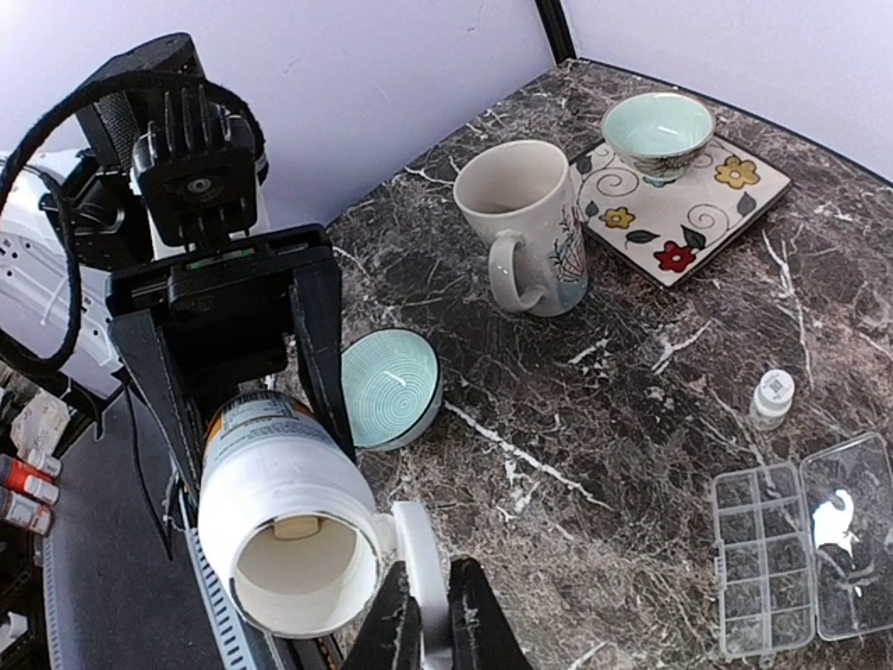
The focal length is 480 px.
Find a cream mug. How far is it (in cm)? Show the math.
Position in the image: (512, 194)
Endpoints: (499, 145), (556, 315)
Size in the image = sqrt((556 - 499)^2 + (315 - 145)^2) = 179 px
True size ≈ 15.6 cm
Depth = focal length * true size / size in the image = 480 * 15.6 / 179 = 41.8 cm
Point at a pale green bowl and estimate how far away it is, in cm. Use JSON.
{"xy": [392, 383], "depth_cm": 42.8}
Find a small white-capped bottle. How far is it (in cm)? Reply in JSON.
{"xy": [773, 394], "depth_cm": 26.1}
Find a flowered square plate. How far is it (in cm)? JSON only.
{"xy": [671, 226], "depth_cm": 41.6}
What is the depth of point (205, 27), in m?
0.467
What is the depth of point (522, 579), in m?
0.313
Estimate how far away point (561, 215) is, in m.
0.336
